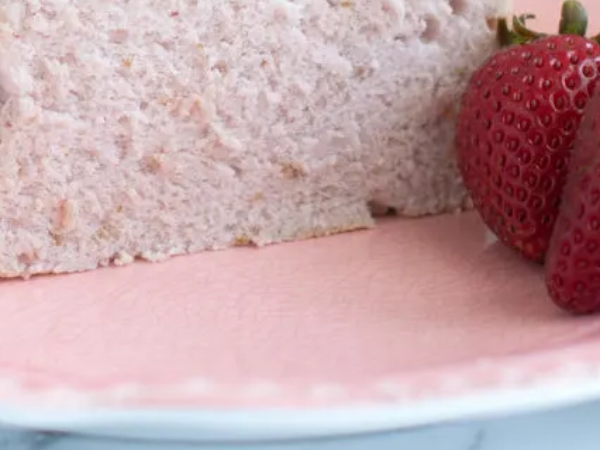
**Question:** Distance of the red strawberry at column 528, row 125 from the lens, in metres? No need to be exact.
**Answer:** 0.44 metres

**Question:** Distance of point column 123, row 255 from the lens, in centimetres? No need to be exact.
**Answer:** 46 centimetres

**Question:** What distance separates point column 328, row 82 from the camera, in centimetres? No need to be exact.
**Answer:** 47 centimetres

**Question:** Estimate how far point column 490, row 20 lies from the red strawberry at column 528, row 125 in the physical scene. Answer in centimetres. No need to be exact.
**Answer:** 4 centimetres

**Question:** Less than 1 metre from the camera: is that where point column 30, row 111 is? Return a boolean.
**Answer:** true

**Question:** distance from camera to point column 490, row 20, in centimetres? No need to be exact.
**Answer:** 48 centimetres

